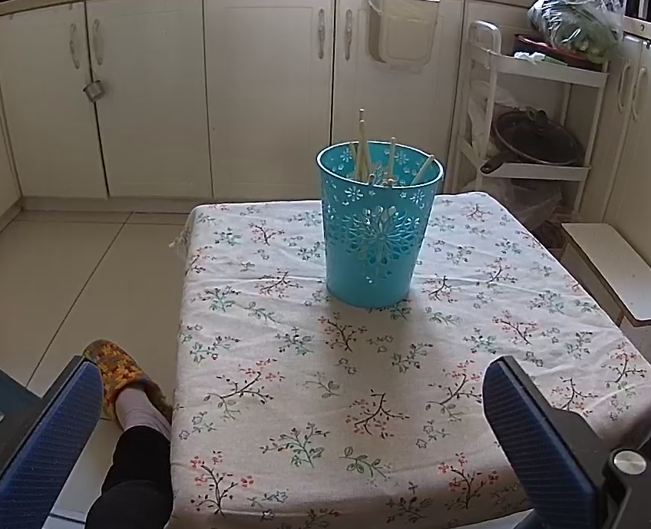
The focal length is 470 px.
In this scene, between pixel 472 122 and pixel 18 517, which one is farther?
pixel 472 122

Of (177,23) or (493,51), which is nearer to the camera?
(493,51)

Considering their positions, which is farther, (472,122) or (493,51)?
(472,122)

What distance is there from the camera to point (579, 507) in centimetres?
6.7

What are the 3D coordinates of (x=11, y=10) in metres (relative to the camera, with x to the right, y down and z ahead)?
(-0.964, -0.773, 1.063)

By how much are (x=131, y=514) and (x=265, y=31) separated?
121.3 cm

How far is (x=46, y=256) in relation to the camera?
1293mm

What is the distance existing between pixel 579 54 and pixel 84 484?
4.732ft

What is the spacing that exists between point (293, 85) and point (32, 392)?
1066 mm

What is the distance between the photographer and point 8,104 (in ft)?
4.06

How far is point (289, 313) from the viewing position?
0.52 metres

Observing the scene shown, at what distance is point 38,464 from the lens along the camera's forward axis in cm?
7.7

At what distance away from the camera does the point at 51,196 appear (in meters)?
1.45

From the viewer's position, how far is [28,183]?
141.5 cm

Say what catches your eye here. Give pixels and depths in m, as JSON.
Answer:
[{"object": "turquoise perforated holder", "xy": [377, 229], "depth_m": 0.474}, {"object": "floral cloth", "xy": [293, 421], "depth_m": 0.398}]

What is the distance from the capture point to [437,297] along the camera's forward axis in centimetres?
56.1

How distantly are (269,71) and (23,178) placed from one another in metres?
0.95

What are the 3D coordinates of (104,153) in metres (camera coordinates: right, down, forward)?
(-0.709, -0.352, 1.374)
